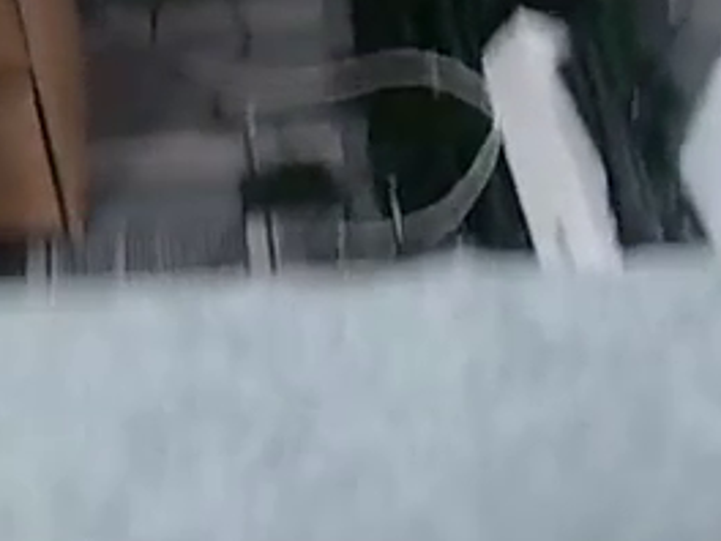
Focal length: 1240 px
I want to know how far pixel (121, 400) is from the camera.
35.9 centimetres.
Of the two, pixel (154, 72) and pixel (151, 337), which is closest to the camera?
Pixel (151, 337).
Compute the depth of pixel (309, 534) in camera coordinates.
33.1 centimetres.
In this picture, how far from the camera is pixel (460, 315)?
36.8 centimetres.
